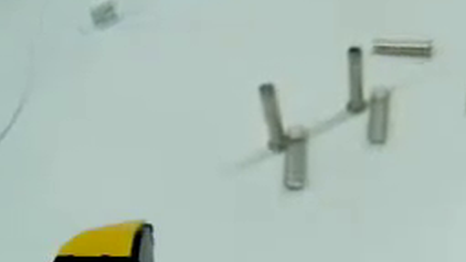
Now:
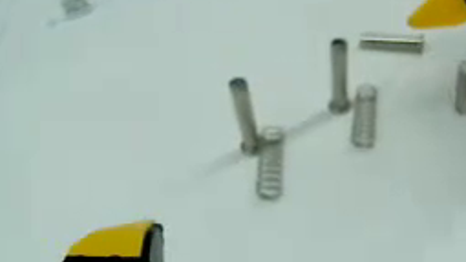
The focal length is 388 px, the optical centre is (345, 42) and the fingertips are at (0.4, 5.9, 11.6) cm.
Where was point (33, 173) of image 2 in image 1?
[70, 174]
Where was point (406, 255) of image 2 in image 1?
[418, 241]
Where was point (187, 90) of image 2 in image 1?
[215, 95]
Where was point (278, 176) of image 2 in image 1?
[302, 171]
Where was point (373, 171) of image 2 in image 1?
[388, 166]
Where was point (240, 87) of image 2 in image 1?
[268, 91]
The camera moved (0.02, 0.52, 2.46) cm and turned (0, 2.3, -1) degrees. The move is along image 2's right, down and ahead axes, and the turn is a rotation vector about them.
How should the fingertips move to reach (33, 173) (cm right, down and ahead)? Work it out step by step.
Same point in image 1: (70, 174)
Lens distortion: too large to triangulate
Estimated depth ≈ 21.4 cm
Right of the camera ≈ -24.0 cm
Down from the camera ≈ 10.1 cm
From the fingertips = (right, down, depth) - fingertips = (-24.0, 10.1, 21.4) - (0.4, 5.9, 11.6) = (-24.4, 4.2, 9.8) cm
If I closed now, would that point be between the fingertips? no
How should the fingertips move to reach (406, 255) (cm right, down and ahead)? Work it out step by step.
Same point in image 1: (418, 241)
Lens distortion: too large to triangulate
Estimated depth ≈ 18.9 cm
Right of the camera ≈ 3.3 cm
Down from the camera ≈ 11.7 cm
From the fingertips = (right, down, depth) - fingertips = (3.3, 11.7, 18.9) - (0.4, 5.9, 11.6) = (2.9, 5.8, 7.3) cm
If I closed now, would that point be between the fingertips? no
